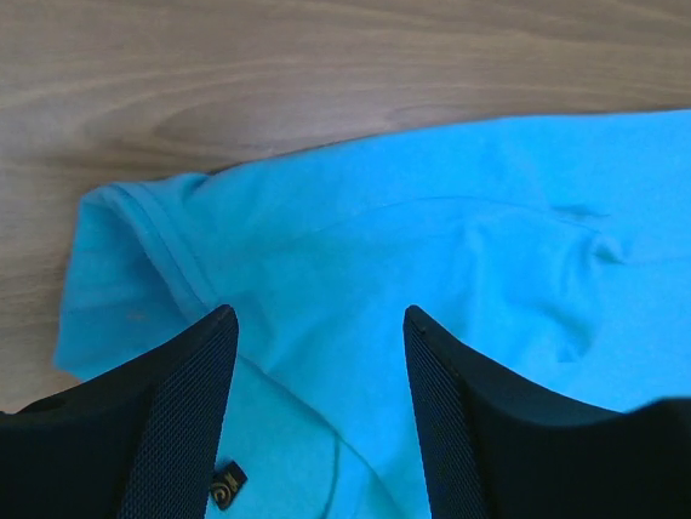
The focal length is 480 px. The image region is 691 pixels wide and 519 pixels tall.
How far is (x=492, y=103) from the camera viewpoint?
9.19 inches

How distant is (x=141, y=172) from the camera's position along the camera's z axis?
17.0cm

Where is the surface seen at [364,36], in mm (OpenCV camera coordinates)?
(8, -94, 199)

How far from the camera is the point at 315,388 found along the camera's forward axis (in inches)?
8.25

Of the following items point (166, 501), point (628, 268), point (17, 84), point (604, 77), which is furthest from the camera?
point (628, 268)

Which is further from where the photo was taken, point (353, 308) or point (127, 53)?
point (353, 308)

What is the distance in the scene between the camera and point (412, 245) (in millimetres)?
217

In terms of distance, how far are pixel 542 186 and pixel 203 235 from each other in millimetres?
172

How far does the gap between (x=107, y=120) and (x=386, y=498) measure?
8.28 inches

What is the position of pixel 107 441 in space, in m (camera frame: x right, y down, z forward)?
(-0.033, 0.025, 0.064)

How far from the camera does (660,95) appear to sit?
0.29 meters

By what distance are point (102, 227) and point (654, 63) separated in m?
0.31

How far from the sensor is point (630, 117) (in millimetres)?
273

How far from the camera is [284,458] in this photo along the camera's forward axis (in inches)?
8.37

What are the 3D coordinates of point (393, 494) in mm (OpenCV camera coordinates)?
(24, 115, 233)

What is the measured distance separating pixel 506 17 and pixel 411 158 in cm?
8.8

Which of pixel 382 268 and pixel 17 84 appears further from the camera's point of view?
pixel 382 268

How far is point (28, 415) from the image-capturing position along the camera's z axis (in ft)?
0.22

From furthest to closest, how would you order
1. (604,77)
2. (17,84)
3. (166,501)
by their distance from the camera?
(604,77), (17,84), (166,501)

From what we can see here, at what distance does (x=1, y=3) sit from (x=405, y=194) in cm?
15.9

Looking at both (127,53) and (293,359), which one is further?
(293,359)

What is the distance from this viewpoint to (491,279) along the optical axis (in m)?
0.24

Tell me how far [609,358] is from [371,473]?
17.6cm
